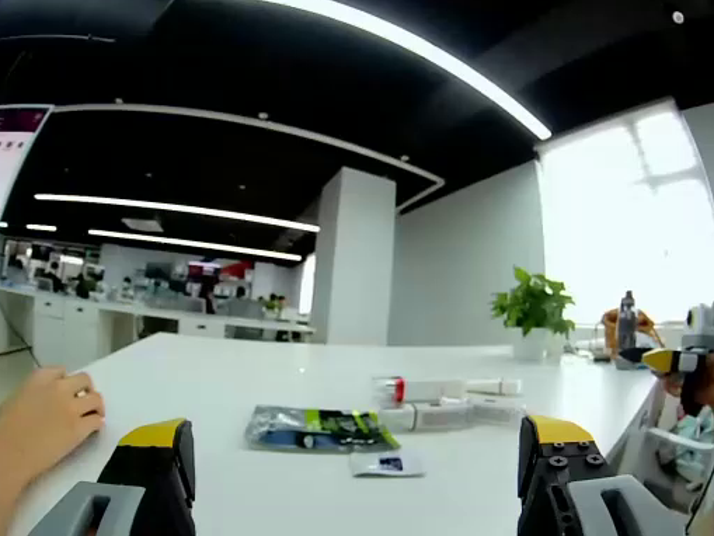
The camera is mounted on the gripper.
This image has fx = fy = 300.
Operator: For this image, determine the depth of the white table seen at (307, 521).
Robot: Maybe 13.4 cm.
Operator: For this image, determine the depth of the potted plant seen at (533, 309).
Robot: Maybe 97.8 cm.
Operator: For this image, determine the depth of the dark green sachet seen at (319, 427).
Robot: Maybe 29.7 cm.
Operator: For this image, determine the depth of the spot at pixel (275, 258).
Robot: Maybe 534.9 cm.
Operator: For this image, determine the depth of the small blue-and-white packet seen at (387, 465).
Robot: Maybe 21.9 cm.
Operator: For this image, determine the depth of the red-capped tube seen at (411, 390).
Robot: Maybe 44.0 cm.
